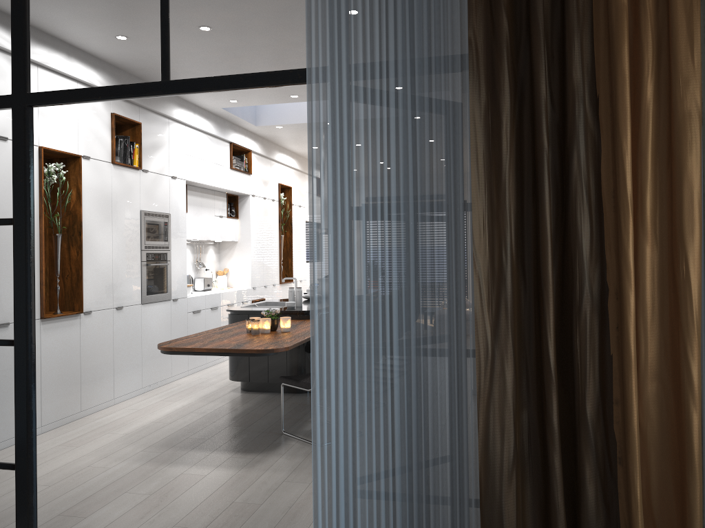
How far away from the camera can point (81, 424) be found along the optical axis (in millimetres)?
5322

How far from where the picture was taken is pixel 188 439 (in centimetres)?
484

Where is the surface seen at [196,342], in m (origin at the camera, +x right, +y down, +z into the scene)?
(-1.19, 0.73, 4.67)

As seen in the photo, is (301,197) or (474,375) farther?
(301,197)

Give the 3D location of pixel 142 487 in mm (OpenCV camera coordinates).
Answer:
(-1324, 1511, 3842)

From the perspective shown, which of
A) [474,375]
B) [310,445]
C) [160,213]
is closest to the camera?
[474,375]

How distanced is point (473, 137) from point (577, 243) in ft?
1.38

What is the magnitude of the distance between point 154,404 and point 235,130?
14.0 ft

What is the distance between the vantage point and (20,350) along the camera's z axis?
256 cm

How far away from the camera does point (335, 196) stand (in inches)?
78.7

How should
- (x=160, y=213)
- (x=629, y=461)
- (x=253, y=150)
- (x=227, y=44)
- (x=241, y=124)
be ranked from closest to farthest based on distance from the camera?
(x=629, y=461) < (x=227, y=44) < (x=160, y=213) < (x=241, y=124) < (x=253, y=150)

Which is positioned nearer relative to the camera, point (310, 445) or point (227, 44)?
point (227, 44)

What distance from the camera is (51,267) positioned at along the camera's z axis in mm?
5605

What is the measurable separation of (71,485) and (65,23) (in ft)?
9.44

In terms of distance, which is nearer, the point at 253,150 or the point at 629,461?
the point at 629,461

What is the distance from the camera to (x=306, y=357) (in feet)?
20.5

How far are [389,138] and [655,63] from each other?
793 mm

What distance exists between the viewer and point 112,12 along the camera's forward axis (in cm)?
248

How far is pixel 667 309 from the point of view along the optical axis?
5.60 feet

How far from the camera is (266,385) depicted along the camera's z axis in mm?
6460

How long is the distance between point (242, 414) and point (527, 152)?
4479 millimetres

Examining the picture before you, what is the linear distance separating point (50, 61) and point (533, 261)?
211 cm

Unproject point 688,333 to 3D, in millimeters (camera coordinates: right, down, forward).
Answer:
(907, 231, 1646)
